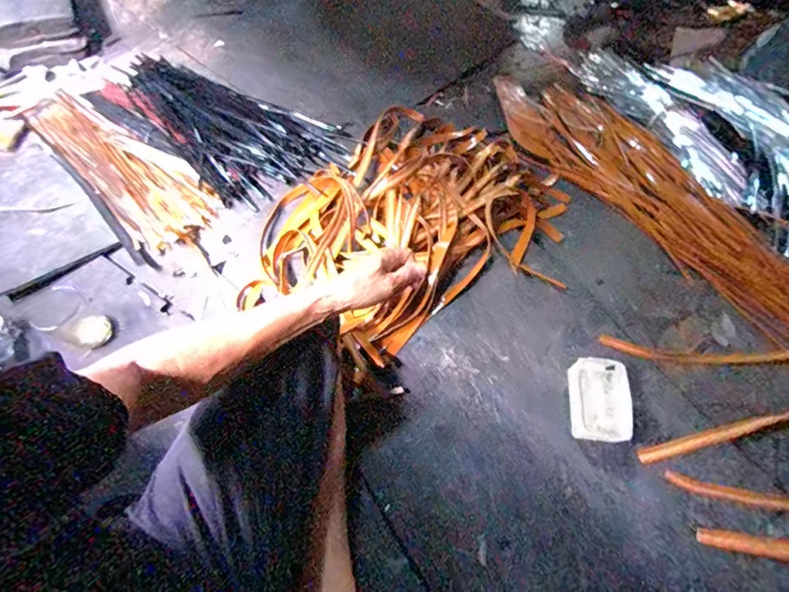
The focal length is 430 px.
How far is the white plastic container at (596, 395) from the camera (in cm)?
59.1
